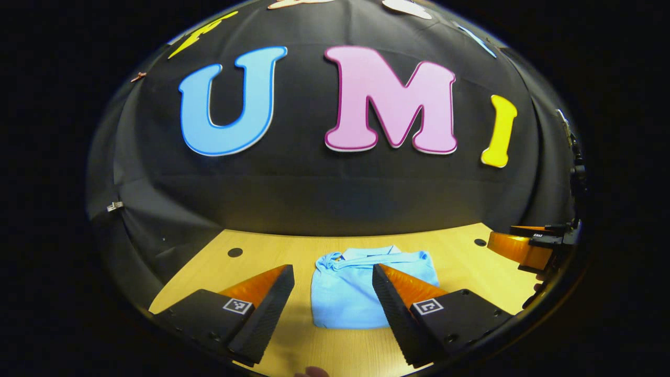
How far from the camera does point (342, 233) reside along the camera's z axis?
1.743 ft

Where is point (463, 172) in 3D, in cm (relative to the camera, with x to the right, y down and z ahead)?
(40.6, -6.9, 40.5)

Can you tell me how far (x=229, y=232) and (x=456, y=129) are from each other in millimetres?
855

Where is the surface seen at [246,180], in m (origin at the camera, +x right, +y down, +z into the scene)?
(-0.233, -0.034, 0.403)

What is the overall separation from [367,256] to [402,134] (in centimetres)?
38.2

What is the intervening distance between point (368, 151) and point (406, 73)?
0.267 m

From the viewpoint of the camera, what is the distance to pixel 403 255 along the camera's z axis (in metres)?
0.424

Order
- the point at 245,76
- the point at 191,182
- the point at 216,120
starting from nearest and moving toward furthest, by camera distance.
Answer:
the point at 245,76 < the point at 216,120 < the point at 191,182

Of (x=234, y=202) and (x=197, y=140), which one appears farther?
(x=234, y=202)

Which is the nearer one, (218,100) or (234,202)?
(218,100)

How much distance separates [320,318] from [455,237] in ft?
1.763

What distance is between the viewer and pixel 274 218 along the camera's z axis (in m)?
0.499

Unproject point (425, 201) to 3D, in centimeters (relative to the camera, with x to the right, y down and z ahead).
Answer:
(28.3, 3.4, 45.8)

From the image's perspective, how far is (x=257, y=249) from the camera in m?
0.464

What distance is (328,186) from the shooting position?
16.76 inches

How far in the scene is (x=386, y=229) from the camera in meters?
0.517

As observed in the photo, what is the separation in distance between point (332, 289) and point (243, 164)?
406 mm

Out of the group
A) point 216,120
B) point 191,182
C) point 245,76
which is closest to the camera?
point 245,76

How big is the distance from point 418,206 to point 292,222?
399mm

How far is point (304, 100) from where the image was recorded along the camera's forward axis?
315 mm

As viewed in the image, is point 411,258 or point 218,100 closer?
point 218,100

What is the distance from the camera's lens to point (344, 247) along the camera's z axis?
0.488m

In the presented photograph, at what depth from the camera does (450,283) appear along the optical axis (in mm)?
288
